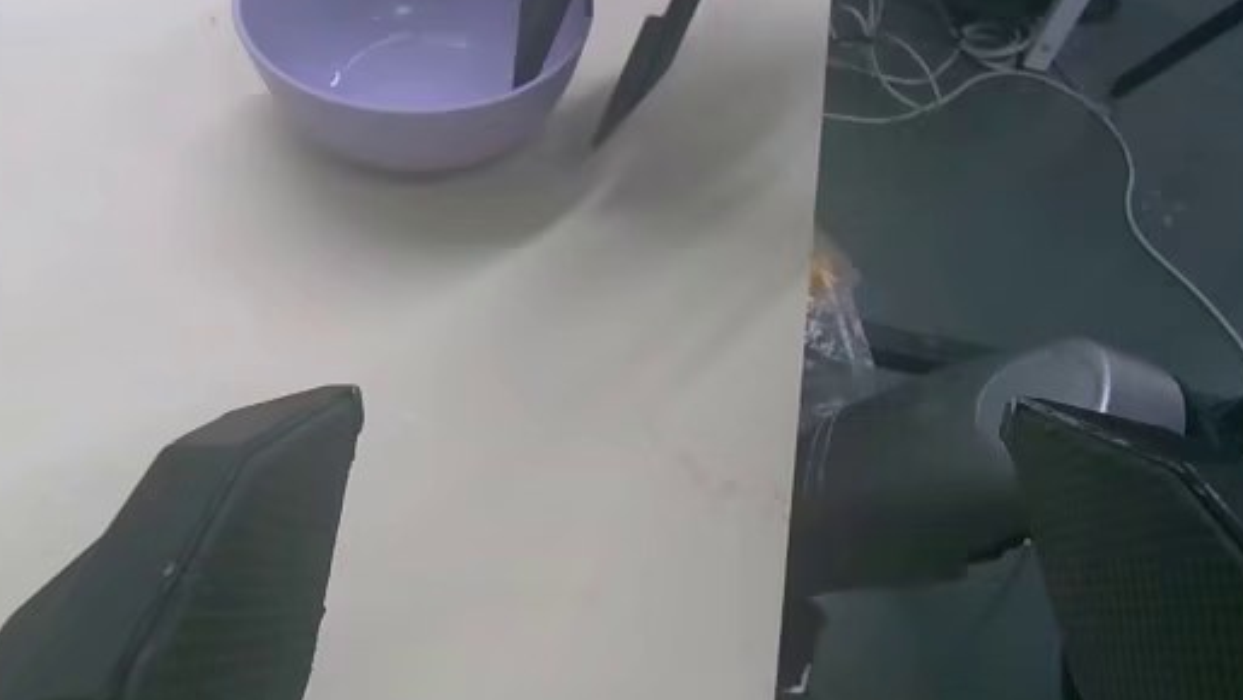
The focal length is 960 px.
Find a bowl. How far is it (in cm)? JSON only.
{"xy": [375, 13], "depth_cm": 38.0}
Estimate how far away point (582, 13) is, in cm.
34.3
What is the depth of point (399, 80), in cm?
37.3
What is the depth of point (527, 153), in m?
0.36
